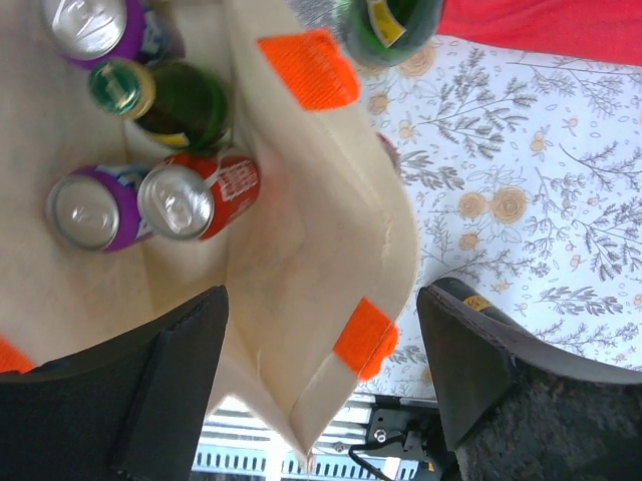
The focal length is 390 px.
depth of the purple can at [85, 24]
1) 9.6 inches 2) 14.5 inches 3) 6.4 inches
1
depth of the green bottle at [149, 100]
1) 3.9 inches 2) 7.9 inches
2
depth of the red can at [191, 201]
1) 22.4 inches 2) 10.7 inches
2
